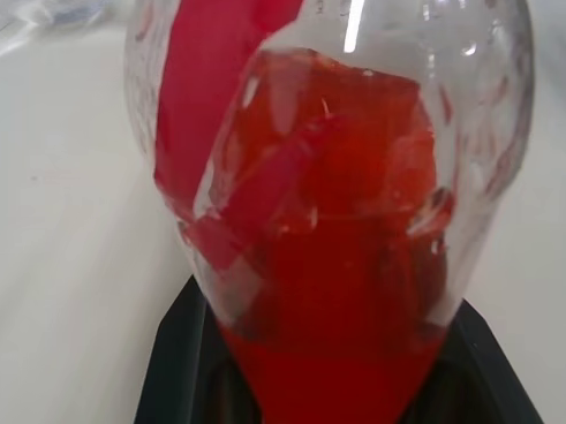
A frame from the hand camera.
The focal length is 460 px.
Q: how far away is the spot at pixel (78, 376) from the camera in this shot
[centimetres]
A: About 15.2 centimetres.
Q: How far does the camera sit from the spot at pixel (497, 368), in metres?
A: About 0.065 metres.
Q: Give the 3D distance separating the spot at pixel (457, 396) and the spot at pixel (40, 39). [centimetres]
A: About 30.6 centimetres.
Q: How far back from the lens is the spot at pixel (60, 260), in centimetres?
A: About 18.0 centimetres.
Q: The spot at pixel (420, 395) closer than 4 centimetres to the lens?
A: No.
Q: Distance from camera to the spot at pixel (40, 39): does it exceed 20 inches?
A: No.
